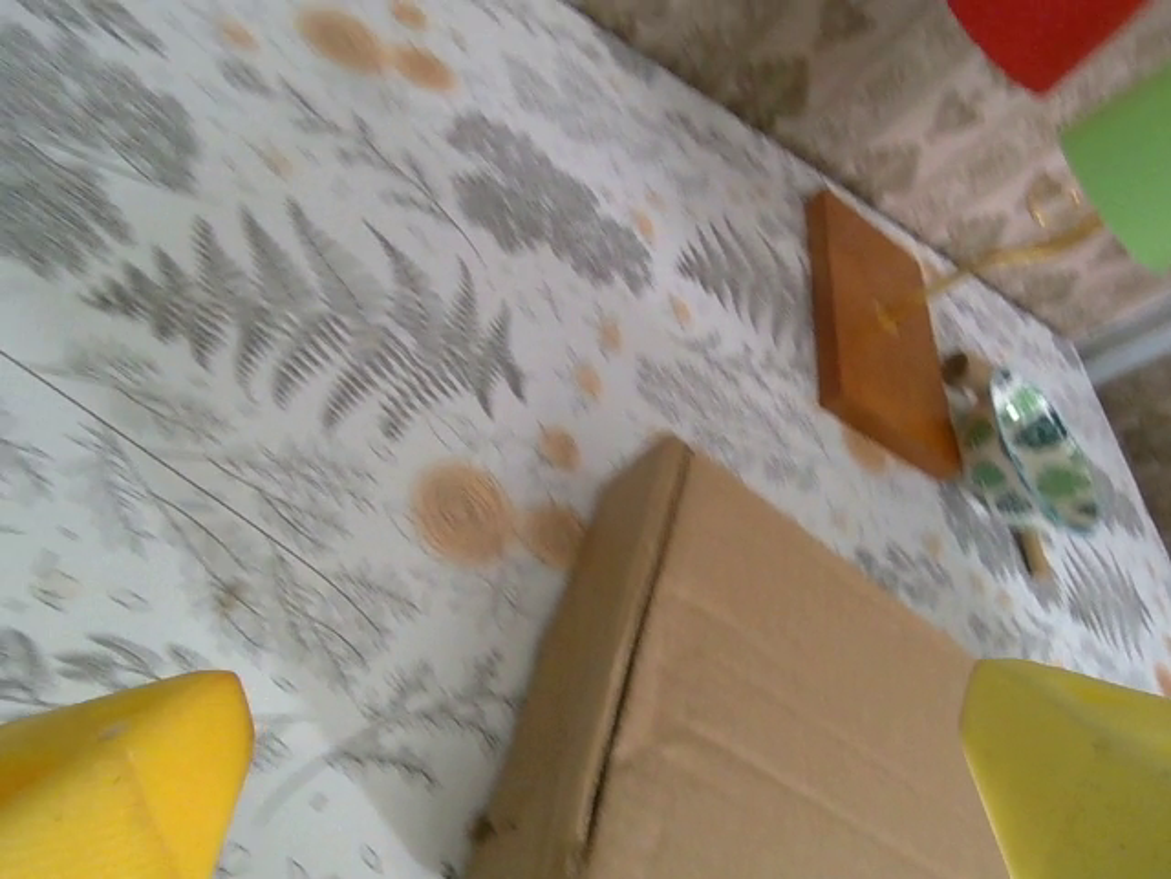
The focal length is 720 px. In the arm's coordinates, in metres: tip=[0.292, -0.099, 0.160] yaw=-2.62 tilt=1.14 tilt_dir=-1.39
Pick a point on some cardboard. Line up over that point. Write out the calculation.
Cardboard: at (741, 713)
Where the gripper would land: (300, 806)
Gap right in the picture ≈ 0.119 m
Gap up in the picture ≈ 0.028 m
Picture right, in the arm's axes = (cos(yaw), sin(yaw)) = (cos(-2.62), sin(-2.62)) = (-0.867, -0.498)
Picture up, in the arm's axes = (-sin(yaw), cos(yaw)) = (0.498, -0.867)
Move = gap right × picture right + gap up × picture up = 0.119 × (-0.867, -0.498) + 0.028 × (0.498, -0.867) = (-0.089, -0.084) m
Target = tip + move = (0.292, -0.099) + (-0.089, -0.084) = (0.203, -0.183) m
Distance to move = √((-0.089)² + (-0.084)²) = 0.122 m
Already lined up (within 0.02 m)? 0.122 ≥ 0.02, so no
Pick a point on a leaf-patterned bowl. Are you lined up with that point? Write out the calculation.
Leaf-patterned bowl: at (998, 438)
Where the gripper would land: (300, 806)
Gap right in the picture ≈ 0.370 m
Gap up in the picture ≈ 0.220 m
Picture right, in the arm's axes = (cos(yaw), sin(yaw)) = (cos(-2.62), sin(-2.62)) = (-0.867, -0.498)
Picture up, in the arm's axes = (-sin(yaw), cos(yaw)) = (0.498, -0.867)
Move = gap right × picture right + gap up × picture up = 0.370 × (-0.867, -0.498) + 0.220 × (0.498, -0.867) = (-0.211, -0.375) m
Target = tip + move = (0.292, -0.099) + (-0.211, -0.375) = (0.081, -0.474) m
Distance to move = √((-0.211)² + (-0.375)²) = 0.430 m
Lined up (within 0.02 m)? 0.430 ≥ 0.02, so no
